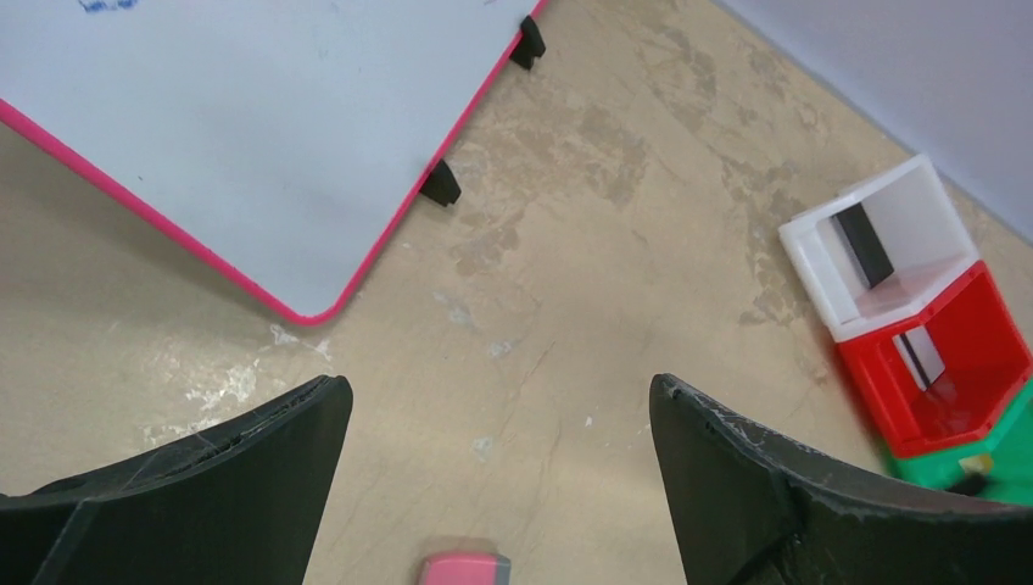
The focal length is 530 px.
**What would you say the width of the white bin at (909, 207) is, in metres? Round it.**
0.13 m

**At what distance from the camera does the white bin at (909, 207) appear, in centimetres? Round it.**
54 cm

